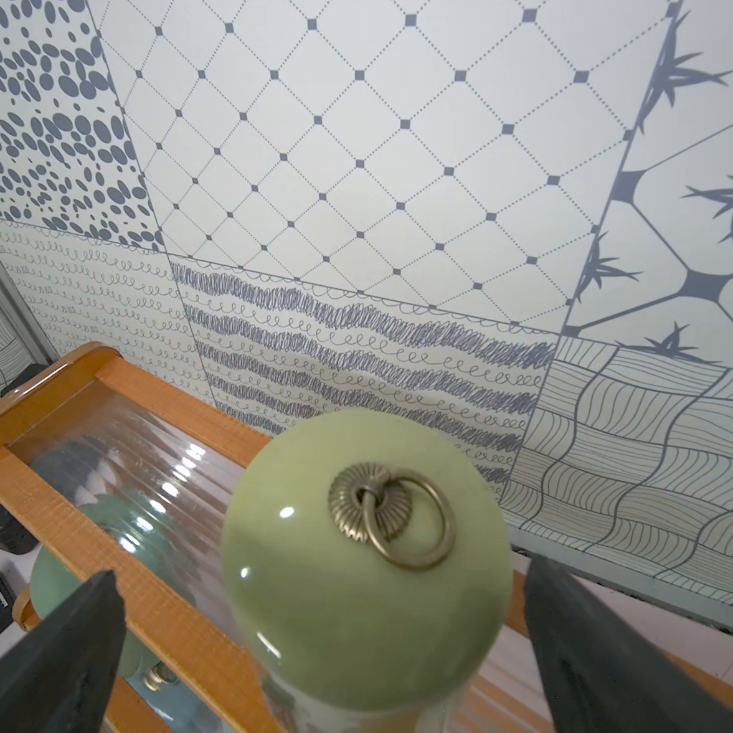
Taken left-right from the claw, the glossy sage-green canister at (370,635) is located 1cm right.
